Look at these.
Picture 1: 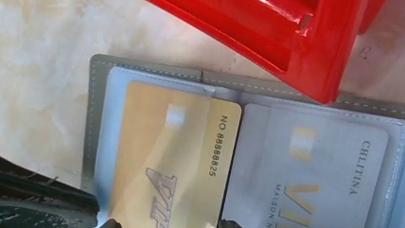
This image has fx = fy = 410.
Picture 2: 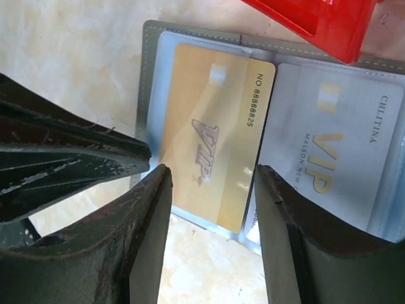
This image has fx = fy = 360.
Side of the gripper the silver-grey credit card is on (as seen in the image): right
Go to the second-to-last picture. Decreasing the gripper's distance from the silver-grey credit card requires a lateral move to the right.
